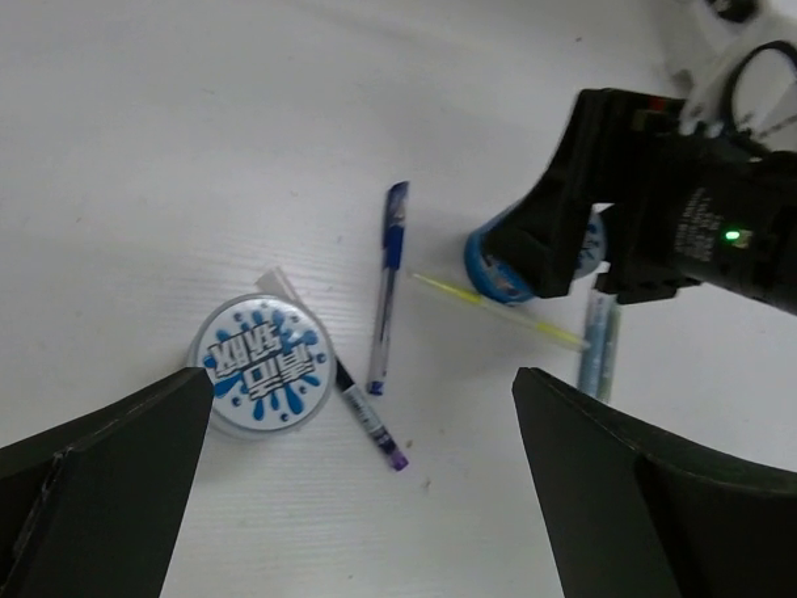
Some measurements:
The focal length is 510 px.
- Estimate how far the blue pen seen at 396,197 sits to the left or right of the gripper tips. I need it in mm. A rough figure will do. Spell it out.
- Seventeen millimetres to the right
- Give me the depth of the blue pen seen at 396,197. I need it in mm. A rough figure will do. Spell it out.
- Three hundred forty-eight millimetres
